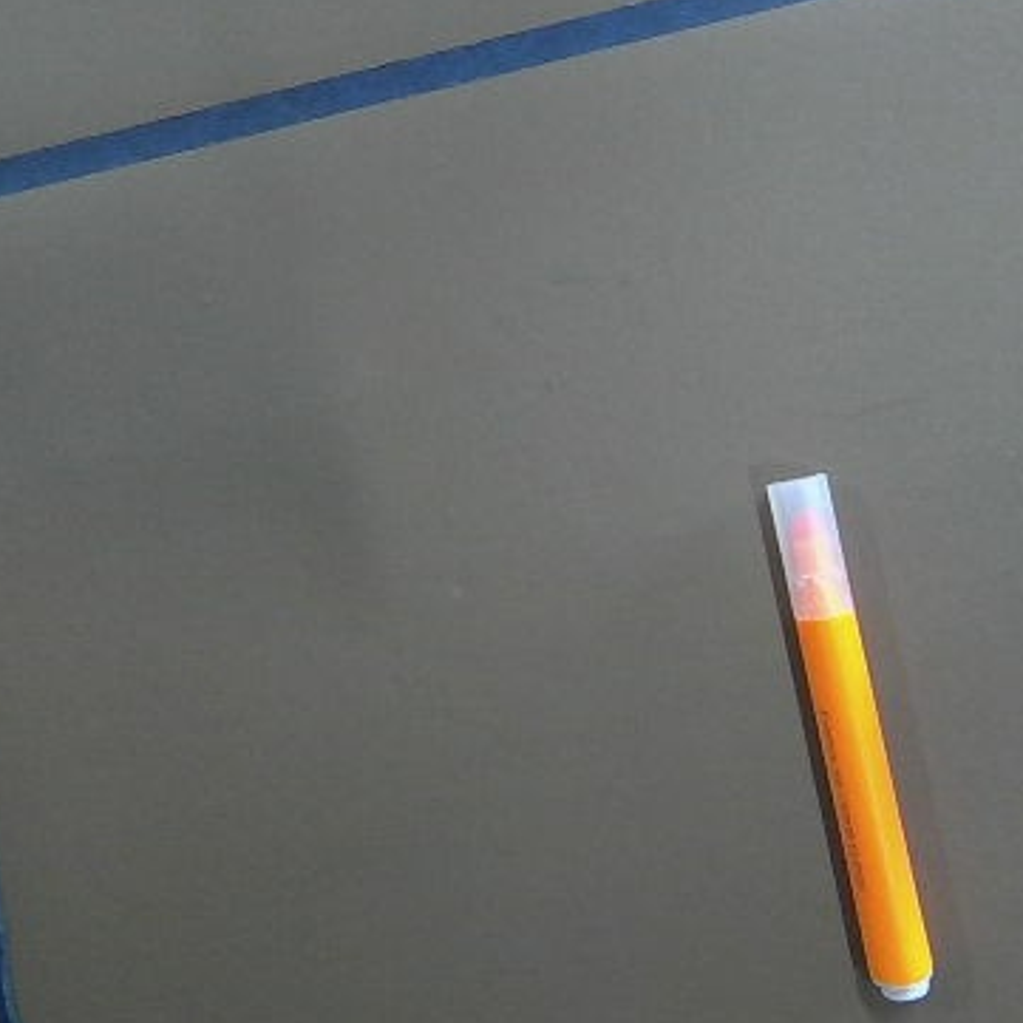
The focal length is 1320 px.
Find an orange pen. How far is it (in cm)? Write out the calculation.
Pixel: (851, 772)
Edges: (794, 478), (908, 1002)
Size in pixels = √((908 - 794)² + (1002 - 478)²) = 536 px
Real size ≈ 13.3 cm
Depth = focal length · real size / size in pixels = 1320 · 13.3 / 536 = 32.8 cm
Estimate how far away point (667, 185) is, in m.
0.349
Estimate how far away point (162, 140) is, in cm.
35.5
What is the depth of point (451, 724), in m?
0.345
